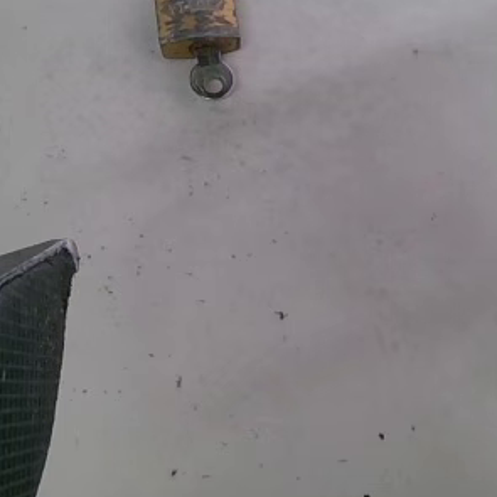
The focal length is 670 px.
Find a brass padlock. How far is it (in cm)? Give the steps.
Pixel: (194, 5)
Edge pixels: (158, 22), (235, 13)
Size in the image = sqrt((235 - 158)**2 + (22 - 13)**2) = 78 px
Physical size ~ 2.3 cm
Distance from the camera = focal length * physical size / size in the image = 670 * 2.3 / 78 = 19.8 cm
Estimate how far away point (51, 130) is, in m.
0.197
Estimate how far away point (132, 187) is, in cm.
19.0
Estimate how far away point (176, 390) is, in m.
0.167
